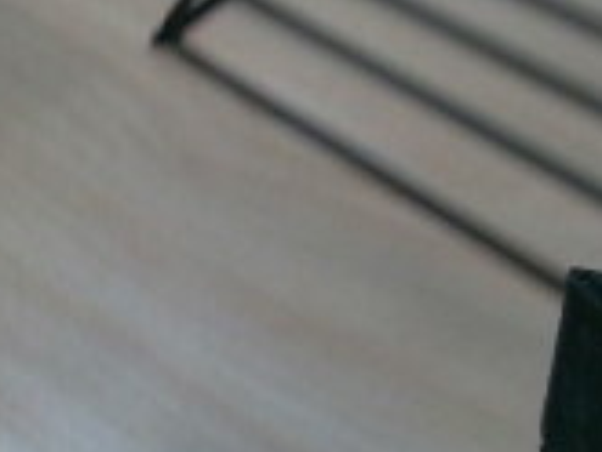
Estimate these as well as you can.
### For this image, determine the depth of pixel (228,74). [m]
0.219 m

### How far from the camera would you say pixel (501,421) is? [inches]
6.7 in

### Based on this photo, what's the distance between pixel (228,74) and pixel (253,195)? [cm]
4.2 cm

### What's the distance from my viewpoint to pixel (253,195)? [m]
0.196 m

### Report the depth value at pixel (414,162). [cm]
21.1 cm

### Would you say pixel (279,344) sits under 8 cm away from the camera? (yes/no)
no

